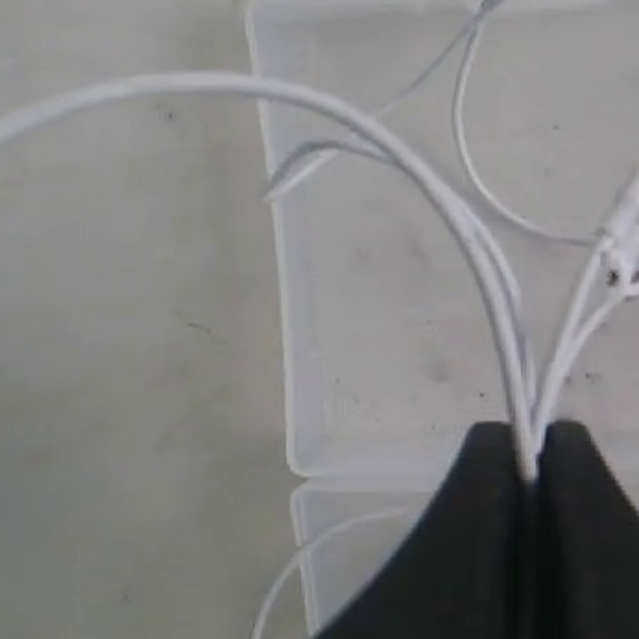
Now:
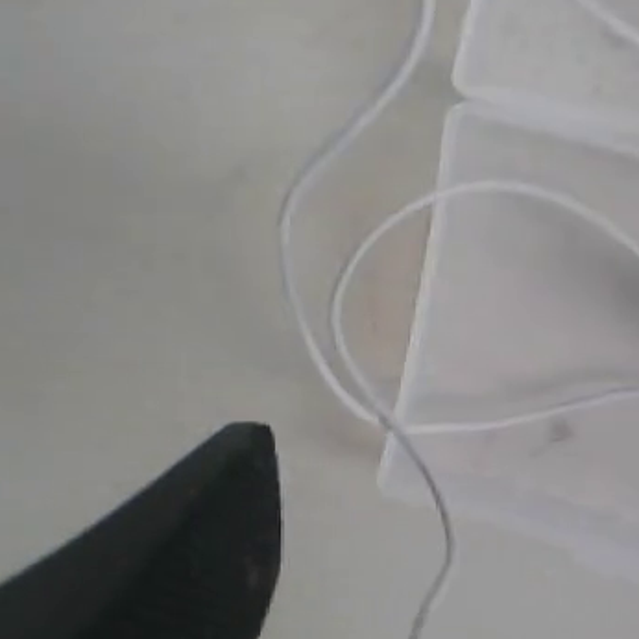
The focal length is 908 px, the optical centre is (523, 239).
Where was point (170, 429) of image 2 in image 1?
out of view
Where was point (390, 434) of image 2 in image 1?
out of view
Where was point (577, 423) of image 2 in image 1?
out of view
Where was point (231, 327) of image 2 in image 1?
out of view
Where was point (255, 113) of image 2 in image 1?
[113, 535]
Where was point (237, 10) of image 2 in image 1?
[74, 441]
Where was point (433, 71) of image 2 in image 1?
[273, 449]
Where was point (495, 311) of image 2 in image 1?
out of view
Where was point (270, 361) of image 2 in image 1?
out of view
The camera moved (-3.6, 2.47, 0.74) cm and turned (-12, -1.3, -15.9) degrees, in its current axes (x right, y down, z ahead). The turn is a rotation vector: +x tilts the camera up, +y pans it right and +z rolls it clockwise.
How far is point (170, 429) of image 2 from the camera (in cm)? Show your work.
Match in image 1: out of view, so can't triangulate
Estimated depth ≈ 24.1 cm
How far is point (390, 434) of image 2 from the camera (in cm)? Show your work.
Match in image 1: out of view, so can't triangulate
Estimated depth ≈ 22.6 cm
